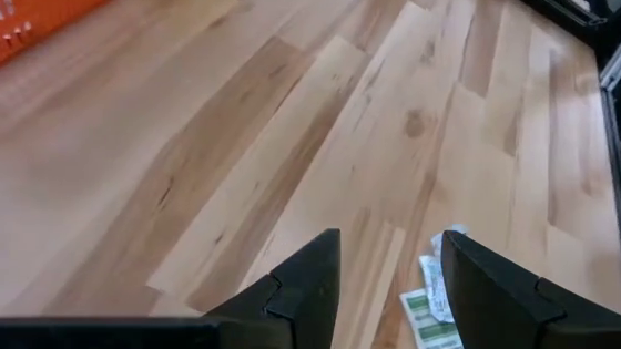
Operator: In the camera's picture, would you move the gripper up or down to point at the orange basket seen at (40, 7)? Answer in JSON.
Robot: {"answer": "up"}
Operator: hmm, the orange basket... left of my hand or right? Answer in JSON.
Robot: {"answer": "left"}
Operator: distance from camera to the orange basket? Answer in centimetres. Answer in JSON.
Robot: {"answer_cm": 22.0}
